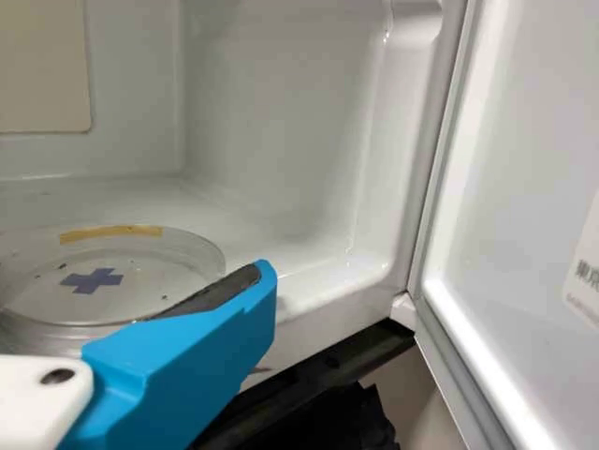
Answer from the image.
[request] camera to the point at (477, 205) distance pls
[a] 14.6 inches
[b] 2.6 inches
[c] 4.6 inches
[d] 8.2 inches
[reply] d
[request] camera to the point at (204, 177) distance pls
[a] 25.1 inches
[b] 8.6 inches
[c] 42.8 inches
[d] 14.7 inches
[reply] d
[request] camera to the point at (204, 176) distance pls
[a] 25.0 inches
[b] 14.7 inches
[c] 8.6 inches
[d] 5.1 inches
[reply] b
[request] camera to the point at (433, 152) distance pls
[a] 9.3 inches
[b] 5.2 inches
[c] 2.9 inches
[reply] a
[request] camera to the point at (93, 161) distance pls
[a] 28.2 inches
[b] 14.2 inches
[reply] b
